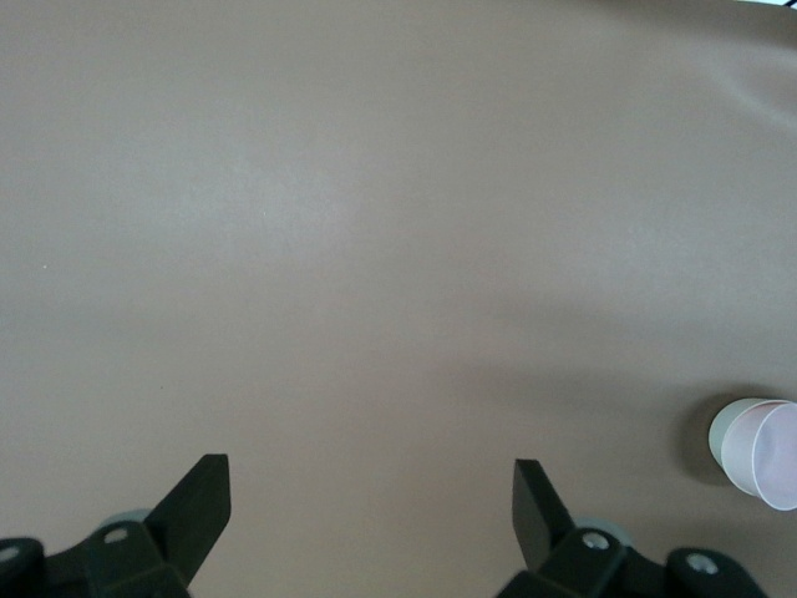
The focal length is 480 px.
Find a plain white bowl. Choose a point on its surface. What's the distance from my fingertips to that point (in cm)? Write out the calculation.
Where the fingertips would meet: at (372, 486), depth: about 16.4 cm
Plain white bowl: at (737, 440), depth: about 54.4 cm
Ahead = object depth - fingertip depth = 54.4 - 16.4 = 38.0 cm
Right of the fingertips: about 39.2 cm
Down from the fingertips: about 9.2 cm
Straight-line distance = sqrt(ahead^2 + right^2 + down^2) = sqrt(38.0^2 + 39.2^2 + 9.2^2) = 55.4 cm
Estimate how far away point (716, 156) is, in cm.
57.0
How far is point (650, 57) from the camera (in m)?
0.561
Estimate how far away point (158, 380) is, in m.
0.609
